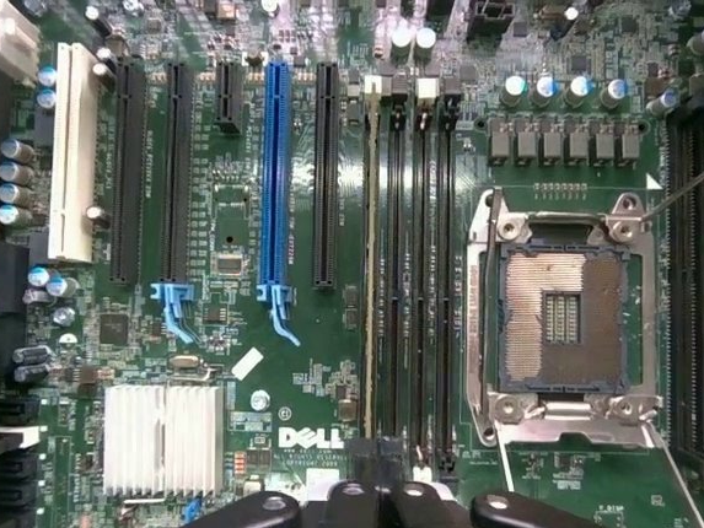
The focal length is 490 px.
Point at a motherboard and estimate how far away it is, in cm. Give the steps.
Location: (323, 227)
Edges: (27, 287), (686, 287)
Apparent size = 686 − 27 = 659 px
Real size ≈ 26.5 cm
Distance = focal length × real size / apparent size = 490 × 26.5 / 659 = 19.7 cm
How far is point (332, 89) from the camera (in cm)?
19.2
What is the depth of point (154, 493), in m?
0.190
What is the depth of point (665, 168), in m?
0.197
